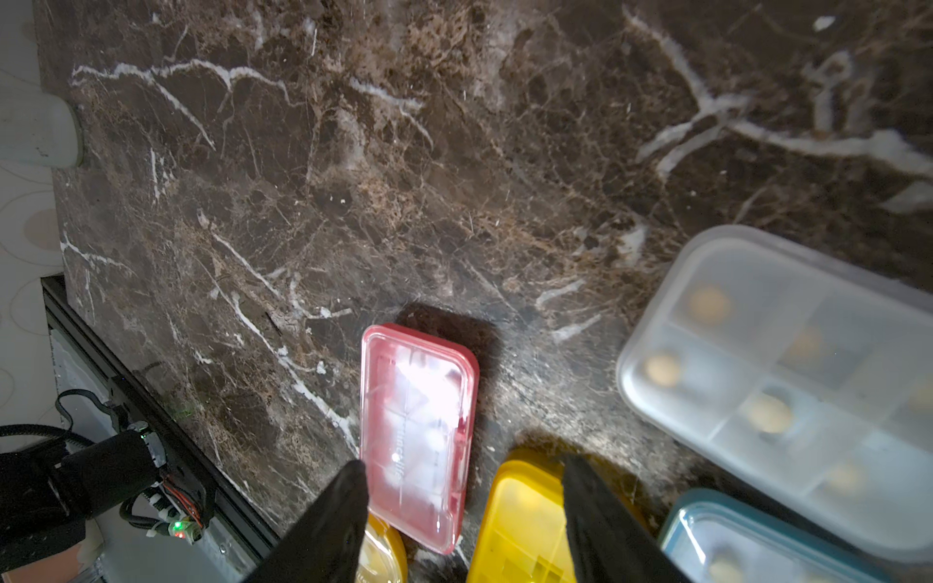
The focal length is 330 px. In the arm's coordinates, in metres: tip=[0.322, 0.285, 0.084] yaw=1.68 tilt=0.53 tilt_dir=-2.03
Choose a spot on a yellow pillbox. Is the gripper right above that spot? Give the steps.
Yellow pillbox: pixel (525, 526)
Going straight down, the gripper lands at: (532, 374)
Gap right in the picture ≈ 0.004 m
Gap up in the picture ≈ -0.062 m
Picture right, in the arm's axes = (cos(yaw), sin(yaw)) = (cos(1.68), sin(1.68)) = (-0.109, 0.994)
Picture up, in the arm's axes = (-sin(yaw), cos(yaw)) = (-0.994, -0.109)
Move = gap right * picture right + gap up * picture up = 0.004 * (-0.109, 0.994) + (-0.062) * (-0.994, -0.109) = (0.061, 0.011) m
Goal = tip + move = (0.322, 0.285) + (0.061, 0.011) = (0.383, 0.296) m
Distance to move = sqrt(0.061^2 + 0.011^2) = 0.062 m
Lined up (within 0.02 m)? 0.062 >= 0.02, so no
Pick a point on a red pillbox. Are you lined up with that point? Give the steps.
Red pillbox: pixel (419, 430)
Going straight down, the gripper lands at: (532, 374)
Gap right in the picture ≈ -0.051 m
Gap up in the picture ≈ -0.030 m
Picture right, in the arm's axes = (cos(yaw), sin(yaw)) = (cos(1.68), sin(1.68)) = (-0.109, 0.994)
Picture up, in the arm's axes = (-sin(yaw), cos(yaw)) = (-0.994, -0.109)
Move = gap right * picture right + gap up * picture up = -0.051 * (-0.109, 0.994) + (-0.030) * (-0.994, -0.109) = (0.035, -0.047) m
Goal = tip + move = (0.322, 0.285) + (0.035, -0.047) = (0.357, 0.238) m
Distance to move = sqrt(0.035^2 + (-0.047)^2) = 0.059 m
Lined up (within 0.02 m)? 0.059 >= 0.02, so no
